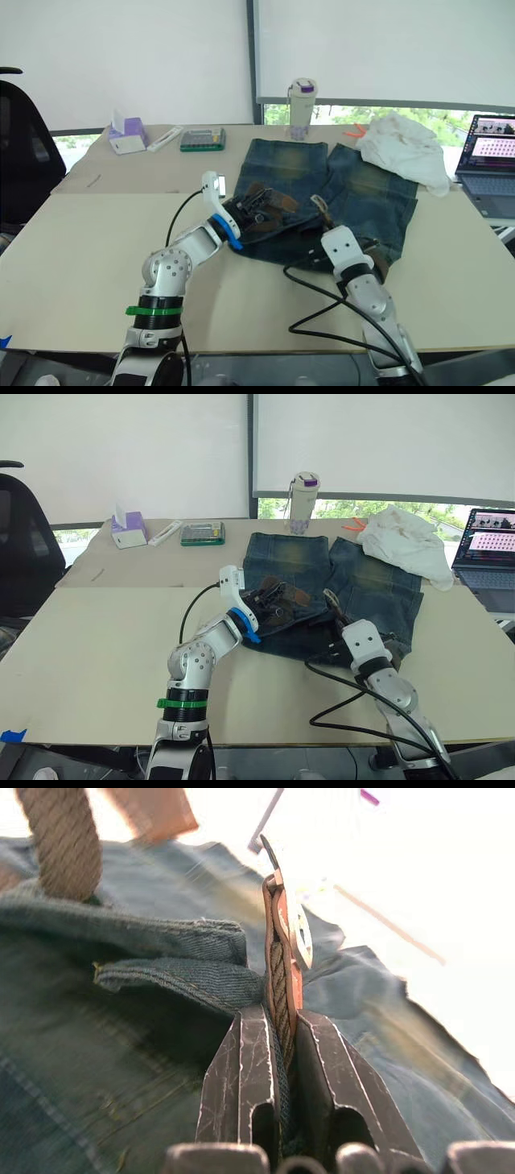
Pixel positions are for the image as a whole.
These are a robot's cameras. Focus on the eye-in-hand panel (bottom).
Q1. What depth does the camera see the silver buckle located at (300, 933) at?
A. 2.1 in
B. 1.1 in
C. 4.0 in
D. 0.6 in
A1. C. 4.0 in

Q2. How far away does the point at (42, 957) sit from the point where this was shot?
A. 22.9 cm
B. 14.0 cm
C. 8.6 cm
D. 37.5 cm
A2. B. 14.0 cm

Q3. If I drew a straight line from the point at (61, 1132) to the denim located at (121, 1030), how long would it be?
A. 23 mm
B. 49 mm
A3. B. 49 mm

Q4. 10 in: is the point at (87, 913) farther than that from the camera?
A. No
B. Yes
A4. A. No

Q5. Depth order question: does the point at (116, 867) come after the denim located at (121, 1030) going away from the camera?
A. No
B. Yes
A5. B. Yes

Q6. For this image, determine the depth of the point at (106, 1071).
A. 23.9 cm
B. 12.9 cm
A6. B. 12.9 cm

